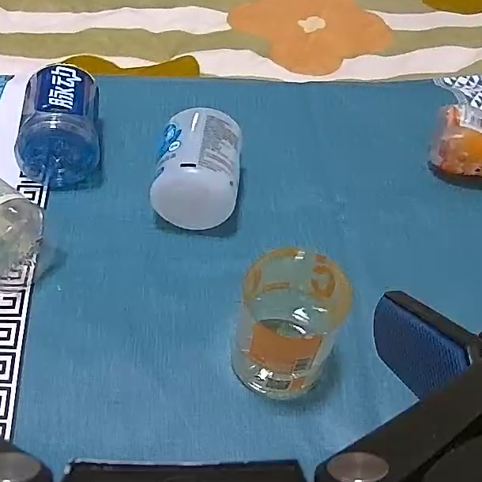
- narrower than 10 cm, the cup at pixel (x=291, y=320)? Yes or no?
- Yes.
- How far off is the cup at pixel (x=291, y=320) from whoever took this picture? I need it in cm. Roughly is fine.
- It's 28 cm away.
- Q: distance between the teal tabletop at pixel (x=355, y=186) and the cup at pixel (x=291, y=320)? I need it in cm. Roughly is fine.
- Just about 21 cm.
